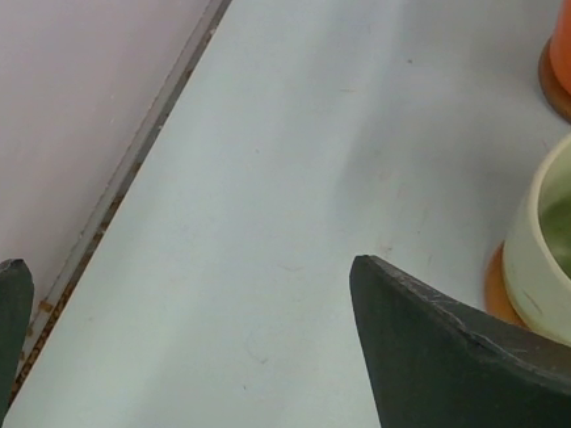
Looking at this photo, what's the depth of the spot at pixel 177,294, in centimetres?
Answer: Close to 33.6 cm.
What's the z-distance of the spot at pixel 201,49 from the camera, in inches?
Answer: I'd estimate 16.6 in.
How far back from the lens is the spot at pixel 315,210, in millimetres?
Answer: 343 mm, roughly.
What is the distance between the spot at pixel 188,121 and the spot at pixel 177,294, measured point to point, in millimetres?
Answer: It comes to 123 mm.
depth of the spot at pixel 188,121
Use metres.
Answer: Close to 0.384 m.
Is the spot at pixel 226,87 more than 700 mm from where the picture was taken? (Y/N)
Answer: N
